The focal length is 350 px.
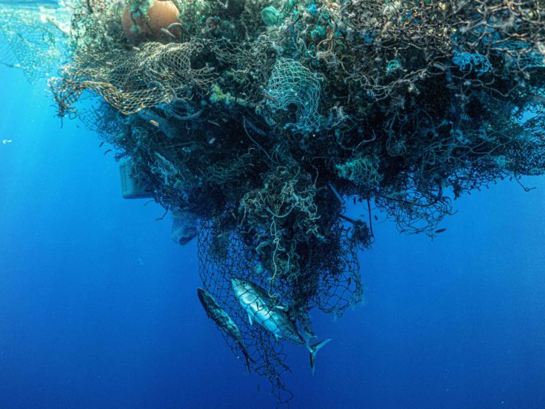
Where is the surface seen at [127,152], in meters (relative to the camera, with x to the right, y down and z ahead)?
(-1.72, -0.62, 4.14)

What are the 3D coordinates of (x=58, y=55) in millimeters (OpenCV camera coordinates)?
(-2615, -1825, 4276)

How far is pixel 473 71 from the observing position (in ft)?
7.62

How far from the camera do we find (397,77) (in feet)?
7.95

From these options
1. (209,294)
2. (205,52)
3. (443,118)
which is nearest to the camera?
(443,118)

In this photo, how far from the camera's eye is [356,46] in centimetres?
246

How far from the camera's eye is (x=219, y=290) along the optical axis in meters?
3.67

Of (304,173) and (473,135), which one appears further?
(304,173)

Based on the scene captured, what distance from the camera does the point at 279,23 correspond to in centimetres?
287

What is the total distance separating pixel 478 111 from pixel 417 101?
436mm

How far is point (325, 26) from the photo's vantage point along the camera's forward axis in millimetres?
2579

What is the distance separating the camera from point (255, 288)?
3109 millimetres

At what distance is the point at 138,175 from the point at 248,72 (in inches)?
81.2

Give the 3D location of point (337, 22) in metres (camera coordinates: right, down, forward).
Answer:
(0.45, -1.25, 2.41)

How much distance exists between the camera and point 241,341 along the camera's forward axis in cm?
332

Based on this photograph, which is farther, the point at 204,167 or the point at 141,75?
the point at 204,167

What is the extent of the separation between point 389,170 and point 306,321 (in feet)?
5.27

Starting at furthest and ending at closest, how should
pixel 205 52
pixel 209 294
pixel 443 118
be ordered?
pixel 209 294
pixel 205 52
pixel 443 118

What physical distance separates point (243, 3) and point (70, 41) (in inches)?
80.5

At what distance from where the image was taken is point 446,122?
253 cm

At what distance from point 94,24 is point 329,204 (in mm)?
2939

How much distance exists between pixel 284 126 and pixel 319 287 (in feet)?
5.45
